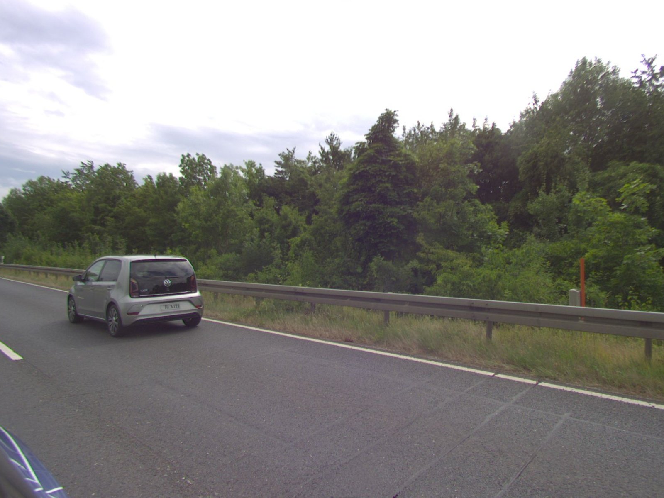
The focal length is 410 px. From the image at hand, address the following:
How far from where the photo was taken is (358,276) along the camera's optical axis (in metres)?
11.9

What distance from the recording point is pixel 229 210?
59.1 feet

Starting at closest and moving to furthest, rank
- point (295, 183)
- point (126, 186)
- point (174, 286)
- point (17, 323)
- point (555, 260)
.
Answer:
point (174, 286), point (17, 323), point (555, 260), point (295, 183), point (126, 186)

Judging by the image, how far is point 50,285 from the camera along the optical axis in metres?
19.9

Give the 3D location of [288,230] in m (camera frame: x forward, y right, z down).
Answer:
(17.34, -1.80, -0.75)

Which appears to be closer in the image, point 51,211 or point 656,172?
point 656,172

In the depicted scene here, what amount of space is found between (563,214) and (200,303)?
11.9m

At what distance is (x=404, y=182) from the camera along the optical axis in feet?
40.0

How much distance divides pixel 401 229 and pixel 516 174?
15.5 metres

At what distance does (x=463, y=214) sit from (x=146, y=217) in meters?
32.7

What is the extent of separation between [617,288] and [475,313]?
6050 mm

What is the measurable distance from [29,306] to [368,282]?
391 inches

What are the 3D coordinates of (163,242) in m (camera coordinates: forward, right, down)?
(37.39, -14.90, -0.52)

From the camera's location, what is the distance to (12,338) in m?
7.69

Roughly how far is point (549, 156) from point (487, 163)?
378cm

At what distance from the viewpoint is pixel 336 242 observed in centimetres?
1498

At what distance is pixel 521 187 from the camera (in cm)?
2550

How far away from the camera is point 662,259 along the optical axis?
940 cm

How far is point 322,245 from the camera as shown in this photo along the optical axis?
1618 cm

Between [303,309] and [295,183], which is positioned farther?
[295,183]

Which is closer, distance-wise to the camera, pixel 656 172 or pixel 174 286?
pixel 174 286

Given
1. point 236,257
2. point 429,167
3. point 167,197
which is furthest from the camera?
point 167,197

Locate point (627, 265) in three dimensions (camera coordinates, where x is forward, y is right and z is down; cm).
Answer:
(993, 731, 40)
